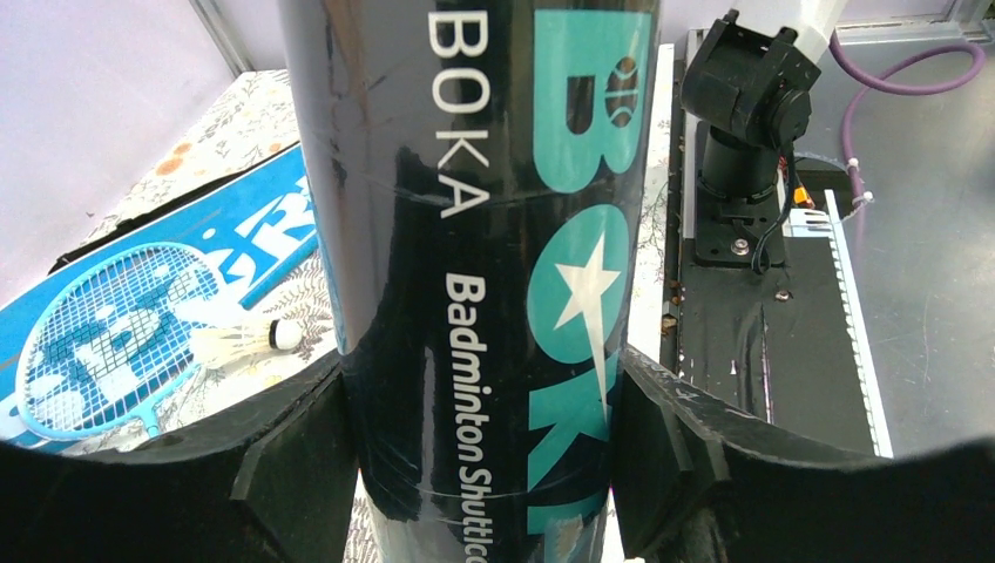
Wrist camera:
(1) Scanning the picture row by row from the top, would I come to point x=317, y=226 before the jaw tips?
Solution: Yes.
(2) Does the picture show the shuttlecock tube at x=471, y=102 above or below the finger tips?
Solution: The shuttlecock tube at x=471, y=102 appears above the finger tips in the picture.
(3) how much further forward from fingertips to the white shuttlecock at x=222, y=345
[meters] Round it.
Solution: 0.16 m in the pointing direction.
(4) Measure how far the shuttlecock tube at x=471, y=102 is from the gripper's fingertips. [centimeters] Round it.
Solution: About 9 cm straight-line.
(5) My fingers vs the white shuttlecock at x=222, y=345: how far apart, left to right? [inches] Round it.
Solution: It comes to 9 in to the left.
